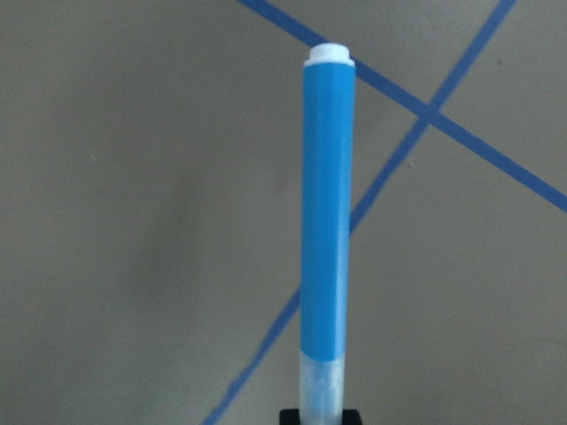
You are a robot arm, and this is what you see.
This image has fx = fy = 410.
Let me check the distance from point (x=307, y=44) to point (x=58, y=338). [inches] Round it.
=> Straight line: 11 inches.
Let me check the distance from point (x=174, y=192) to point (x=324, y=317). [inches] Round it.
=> Straight line: 8 inches.
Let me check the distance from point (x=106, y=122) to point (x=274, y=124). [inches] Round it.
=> Straight line: 5 inches.
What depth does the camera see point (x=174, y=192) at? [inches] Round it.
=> Approximately 12 inches.
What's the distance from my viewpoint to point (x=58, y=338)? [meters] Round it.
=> Somewhere near 0.32 meters.
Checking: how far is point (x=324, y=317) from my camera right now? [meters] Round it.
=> Estimated at 0.13 meters.
